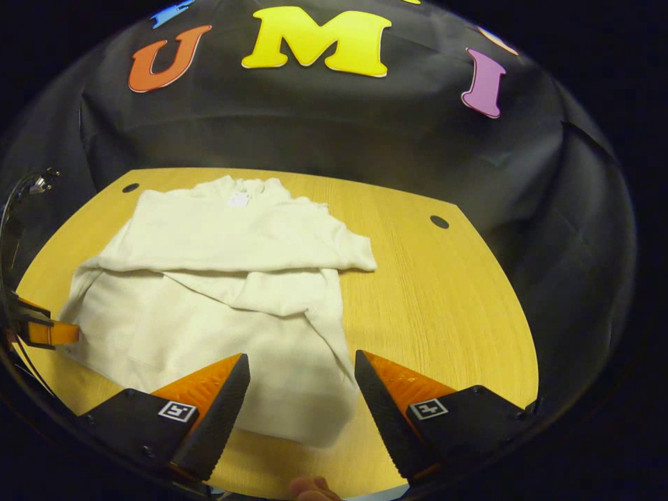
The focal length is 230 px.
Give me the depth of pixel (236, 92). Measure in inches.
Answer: 15.3 in
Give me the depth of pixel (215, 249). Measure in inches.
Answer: 10.2 in
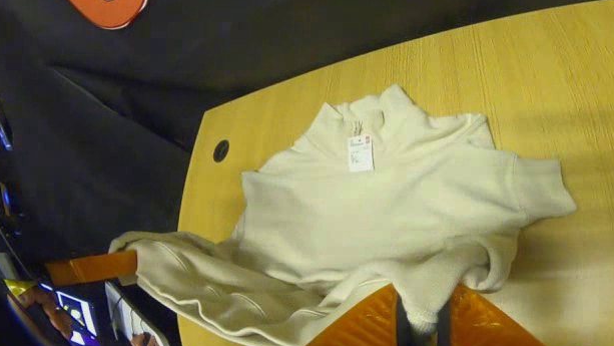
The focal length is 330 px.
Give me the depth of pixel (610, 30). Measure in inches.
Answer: 10.6 in
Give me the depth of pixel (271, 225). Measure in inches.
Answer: 19.9 in
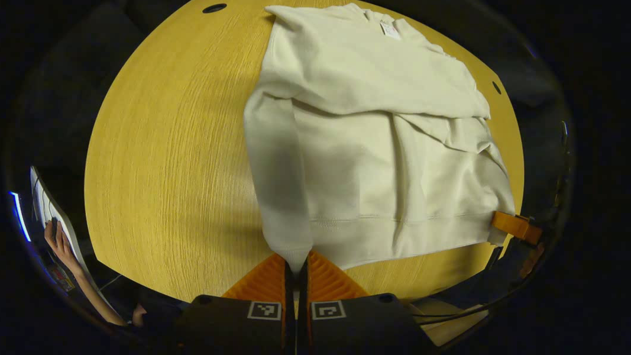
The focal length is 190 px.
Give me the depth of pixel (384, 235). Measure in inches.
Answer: 6.2 in
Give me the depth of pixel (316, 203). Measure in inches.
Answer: 5.7 in
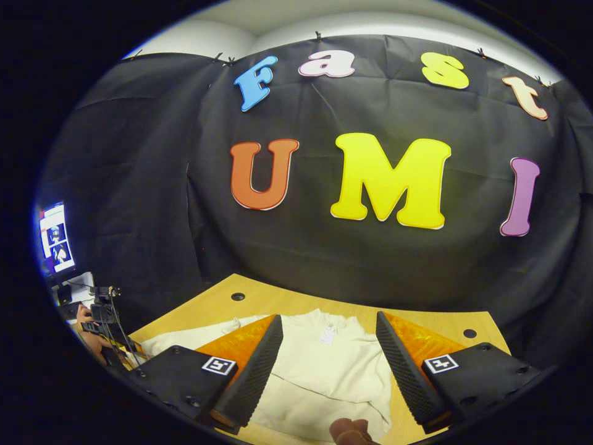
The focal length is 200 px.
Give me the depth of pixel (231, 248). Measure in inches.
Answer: 32.8 in
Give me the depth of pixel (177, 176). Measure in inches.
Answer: 29.6 in
